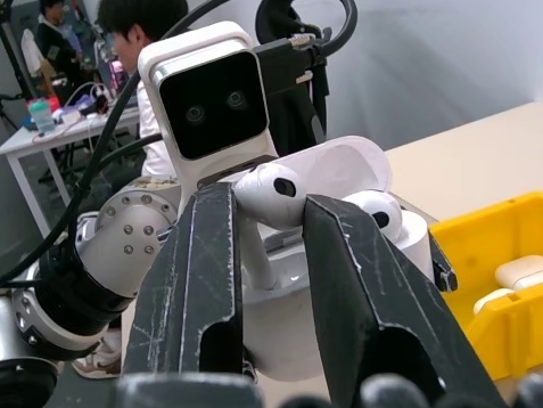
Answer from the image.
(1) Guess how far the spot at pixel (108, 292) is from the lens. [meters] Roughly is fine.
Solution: 0.27 meters
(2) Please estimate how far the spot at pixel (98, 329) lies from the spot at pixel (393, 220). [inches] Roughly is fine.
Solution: 9 inches
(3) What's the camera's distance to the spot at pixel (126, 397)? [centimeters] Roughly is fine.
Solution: 5 centimeters
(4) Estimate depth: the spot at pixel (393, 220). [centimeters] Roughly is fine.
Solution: 12 centimeters
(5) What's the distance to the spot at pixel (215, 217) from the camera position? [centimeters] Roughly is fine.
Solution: 8 centimeters
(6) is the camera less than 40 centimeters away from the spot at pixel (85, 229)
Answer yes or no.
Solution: yes
